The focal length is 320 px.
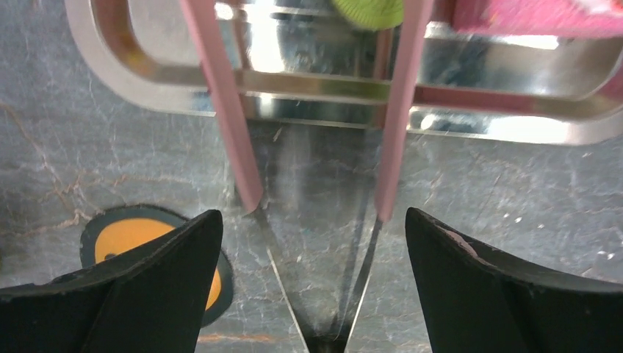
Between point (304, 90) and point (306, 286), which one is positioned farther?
point (306, 286)

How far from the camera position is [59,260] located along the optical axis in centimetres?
18.4

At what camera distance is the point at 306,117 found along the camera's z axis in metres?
0.143

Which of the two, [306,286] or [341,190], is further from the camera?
[306,286]

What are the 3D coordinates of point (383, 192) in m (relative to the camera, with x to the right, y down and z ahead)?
(0.034, 0.007, 0.160)

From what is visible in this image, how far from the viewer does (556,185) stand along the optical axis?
6.43 inches

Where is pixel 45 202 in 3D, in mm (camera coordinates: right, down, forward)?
(-147, 13, 171)

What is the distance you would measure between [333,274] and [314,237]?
0.027m

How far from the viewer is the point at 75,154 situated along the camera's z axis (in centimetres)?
16.2

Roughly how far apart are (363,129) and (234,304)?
0.425ft

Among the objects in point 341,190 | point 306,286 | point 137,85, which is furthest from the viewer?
point 306,286

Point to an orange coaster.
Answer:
(132, 242)

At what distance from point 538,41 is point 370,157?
9.0 cm

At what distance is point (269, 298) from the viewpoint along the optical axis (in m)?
0.191

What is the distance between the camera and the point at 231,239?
0.177m

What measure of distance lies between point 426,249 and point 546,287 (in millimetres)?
60

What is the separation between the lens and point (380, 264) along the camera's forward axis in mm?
181

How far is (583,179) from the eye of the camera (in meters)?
0.162
